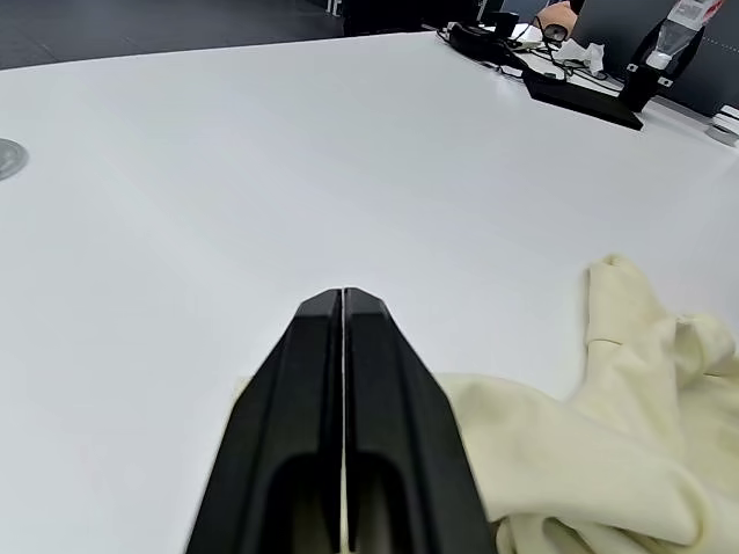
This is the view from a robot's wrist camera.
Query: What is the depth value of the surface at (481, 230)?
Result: 30.4 centimetres
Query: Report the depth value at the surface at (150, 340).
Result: 17.1 centimetres
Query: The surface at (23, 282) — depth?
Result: 18.0 centimetres
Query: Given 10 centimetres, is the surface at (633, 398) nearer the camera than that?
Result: no
